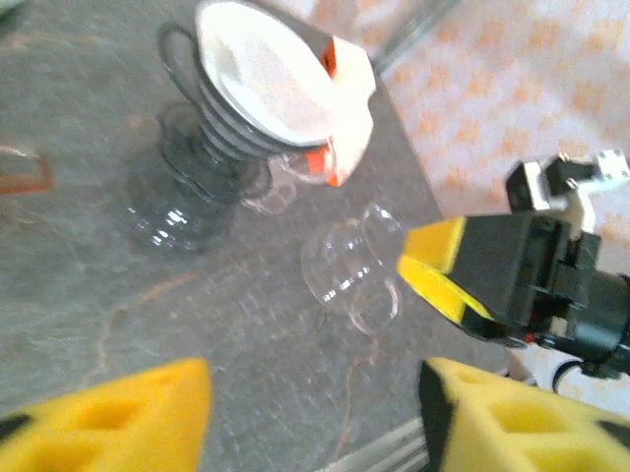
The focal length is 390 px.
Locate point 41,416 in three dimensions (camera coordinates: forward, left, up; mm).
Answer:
(66, 46, -31)

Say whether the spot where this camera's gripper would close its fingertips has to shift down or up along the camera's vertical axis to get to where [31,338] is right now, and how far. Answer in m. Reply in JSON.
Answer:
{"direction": "down", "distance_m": 0.033}

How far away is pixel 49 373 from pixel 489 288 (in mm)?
277

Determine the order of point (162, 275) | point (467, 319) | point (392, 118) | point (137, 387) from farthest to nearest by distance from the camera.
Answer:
point (392, 118) → point (162, 275) → point (467, 319) → point (137, 387)

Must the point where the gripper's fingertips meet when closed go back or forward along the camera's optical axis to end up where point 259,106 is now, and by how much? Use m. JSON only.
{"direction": "forward", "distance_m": 0.121}

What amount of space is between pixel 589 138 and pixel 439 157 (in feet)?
0.866

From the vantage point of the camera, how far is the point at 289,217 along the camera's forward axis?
1.530ft

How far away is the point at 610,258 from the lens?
1.974 ft

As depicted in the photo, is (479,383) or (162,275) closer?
(479,383)

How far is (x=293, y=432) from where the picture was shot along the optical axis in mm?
343

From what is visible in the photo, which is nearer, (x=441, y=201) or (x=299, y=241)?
(x=299, y=241)

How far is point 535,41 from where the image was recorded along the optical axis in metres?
0.677

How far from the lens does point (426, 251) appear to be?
0.224m

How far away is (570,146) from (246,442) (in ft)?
2.187

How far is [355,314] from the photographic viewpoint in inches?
18.22

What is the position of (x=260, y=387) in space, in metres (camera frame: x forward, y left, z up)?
(0.342, 0.044, -0.134)

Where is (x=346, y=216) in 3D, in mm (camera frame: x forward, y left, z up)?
(541, -50, 28)

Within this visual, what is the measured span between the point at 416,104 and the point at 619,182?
0.667 m

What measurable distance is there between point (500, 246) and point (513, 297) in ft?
0.091

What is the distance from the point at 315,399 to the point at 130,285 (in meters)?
0.201

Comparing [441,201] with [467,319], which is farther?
[441,201]

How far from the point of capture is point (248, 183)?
0.305 meters

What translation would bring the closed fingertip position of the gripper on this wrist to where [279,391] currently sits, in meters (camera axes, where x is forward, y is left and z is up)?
(0.258, 0.030, -0.107)

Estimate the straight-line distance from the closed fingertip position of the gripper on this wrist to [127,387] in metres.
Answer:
0.042

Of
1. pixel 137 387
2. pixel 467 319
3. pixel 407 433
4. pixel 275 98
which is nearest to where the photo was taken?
pixel 137 387

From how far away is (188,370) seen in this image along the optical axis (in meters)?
0.085

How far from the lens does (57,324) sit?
0.874ft
